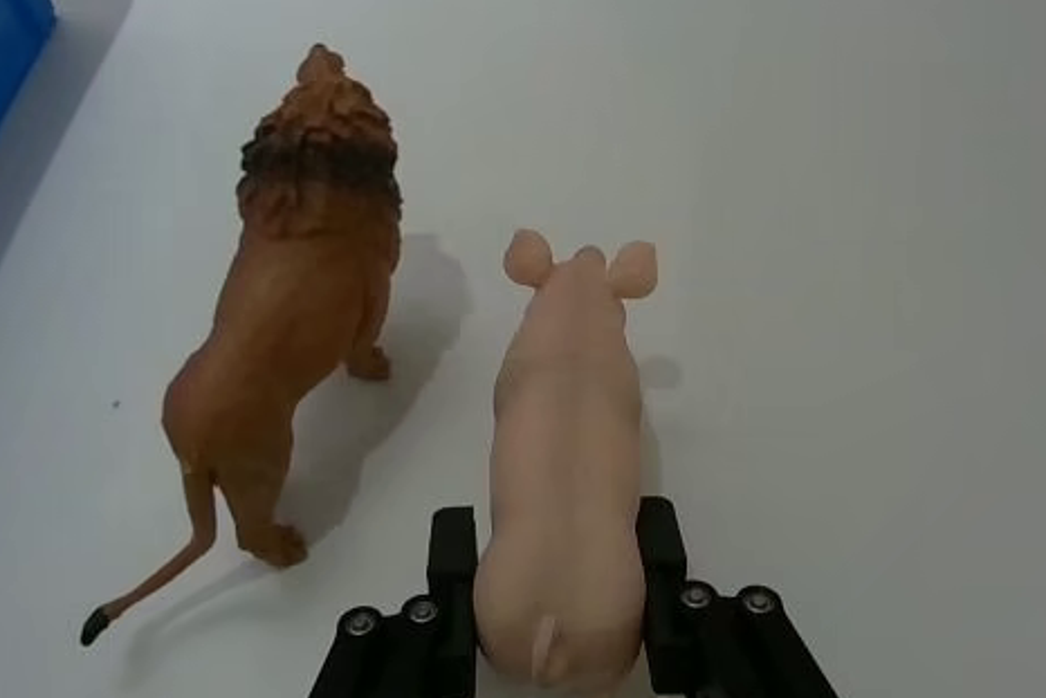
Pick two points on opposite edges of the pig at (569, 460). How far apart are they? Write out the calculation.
True span ≈ 2.8 cm
Edge pixels: (493, 454), (640, 467)
Span in the image = √((640 - 493)² + (467 - 454)²) = 148 px
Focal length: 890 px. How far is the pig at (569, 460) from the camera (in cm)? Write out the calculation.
Distance from the camera = focal length × true span / span in the image = 890 × 2.8 / 148 = 16.8 cm
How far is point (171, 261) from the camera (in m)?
0.235
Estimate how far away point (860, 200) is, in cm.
24.8
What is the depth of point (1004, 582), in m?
0.192
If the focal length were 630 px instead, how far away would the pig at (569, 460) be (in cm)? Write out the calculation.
Distance from the camera = focal length × true span / span in the image = 630 × 2.8 / 148 = 11.9 cm
